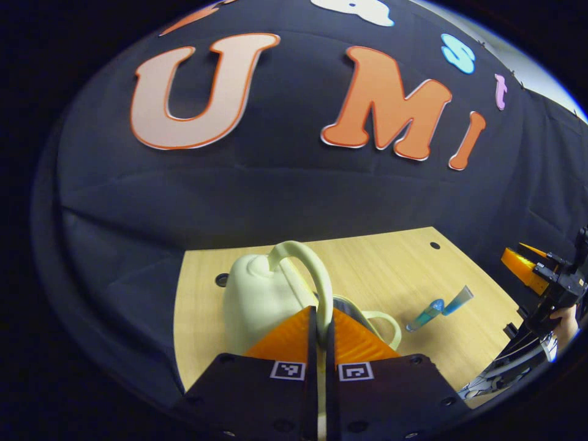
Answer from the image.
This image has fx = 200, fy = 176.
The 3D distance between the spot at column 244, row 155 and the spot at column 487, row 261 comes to 109.0 cm.
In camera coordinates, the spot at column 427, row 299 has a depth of 30.1 cm.
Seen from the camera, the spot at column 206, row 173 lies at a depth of 29.1 cm.
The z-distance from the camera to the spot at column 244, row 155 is 28.2 cm.
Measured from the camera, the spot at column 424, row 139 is 30.3 cm away.
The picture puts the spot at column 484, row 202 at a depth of 50.7 cm.
